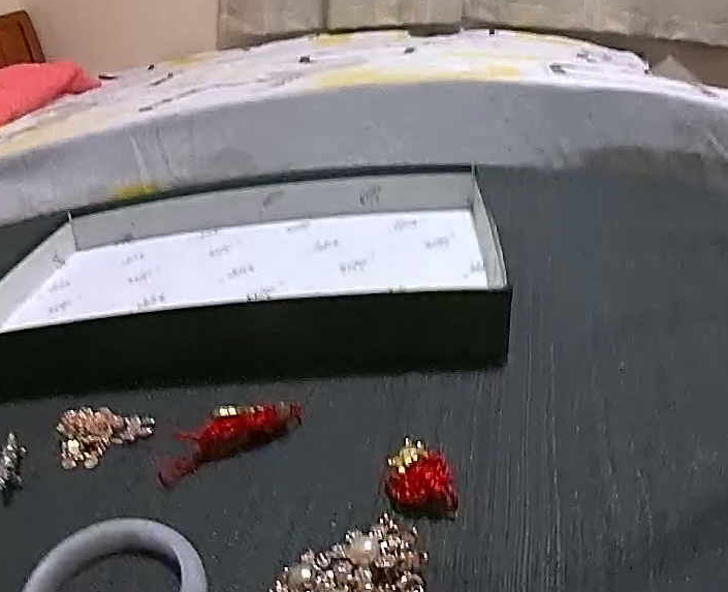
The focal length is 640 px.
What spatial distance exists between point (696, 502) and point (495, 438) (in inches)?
3.11

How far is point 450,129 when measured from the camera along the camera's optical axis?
2.137 ft

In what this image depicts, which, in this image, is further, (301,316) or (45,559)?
(301,316)

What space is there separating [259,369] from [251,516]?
3.71 inches

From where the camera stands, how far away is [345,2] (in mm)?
1870

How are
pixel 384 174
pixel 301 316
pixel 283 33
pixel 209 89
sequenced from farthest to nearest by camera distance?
pixel 283 33 > pixel 209 89 > pixel 384 174 > pixel 301 316

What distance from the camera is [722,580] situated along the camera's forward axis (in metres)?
0.155

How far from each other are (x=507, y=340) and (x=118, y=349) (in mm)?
183

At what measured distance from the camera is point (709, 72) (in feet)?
5.909

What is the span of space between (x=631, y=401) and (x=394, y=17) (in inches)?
73.75

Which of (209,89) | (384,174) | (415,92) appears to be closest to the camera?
(384,174)

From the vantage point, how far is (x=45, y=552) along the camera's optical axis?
20.1cm

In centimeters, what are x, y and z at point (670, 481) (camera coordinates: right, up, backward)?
(10.8, -6.3, -19.8)

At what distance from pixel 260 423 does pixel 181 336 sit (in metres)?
0.071

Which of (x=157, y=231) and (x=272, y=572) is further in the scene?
(x=157, y=231)

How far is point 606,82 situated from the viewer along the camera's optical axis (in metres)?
0.649

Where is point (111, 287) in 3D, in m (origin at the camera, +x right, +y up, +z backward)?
(-0.171, 0.013, -0.406)

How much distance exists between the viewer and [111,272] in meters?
0.435

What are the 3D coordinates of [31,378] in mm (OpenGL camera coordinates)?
(-176, -33, -300)

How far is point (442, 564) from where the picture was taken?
0.585 feet

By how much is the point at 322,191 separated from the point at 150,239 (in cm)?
14.0

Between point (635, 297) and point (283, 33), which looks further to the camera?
point (283, 33)

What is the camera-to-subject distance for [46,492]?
23.1 centimetres
